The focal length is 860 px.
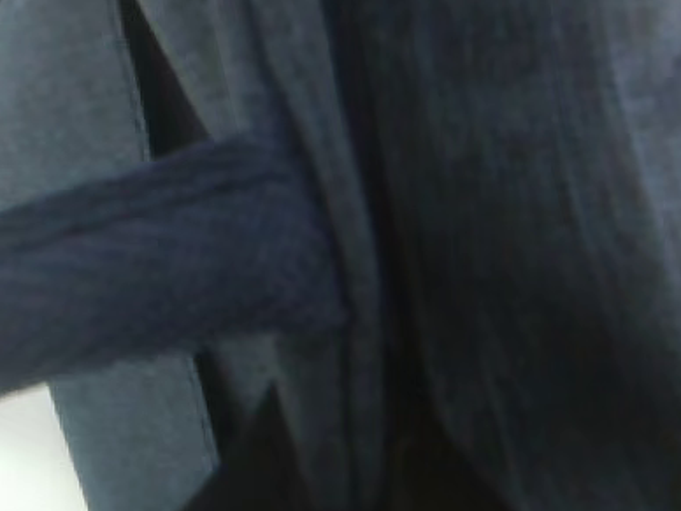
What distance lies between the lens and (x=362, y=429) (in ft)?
0.314

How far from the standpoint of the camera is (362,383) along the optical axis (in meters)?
0.092

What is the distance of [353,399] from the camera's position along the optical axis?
0.302 feet

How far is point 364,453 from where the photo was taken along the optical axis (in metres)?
0.092

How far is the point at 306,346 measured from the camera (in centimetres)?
9.1
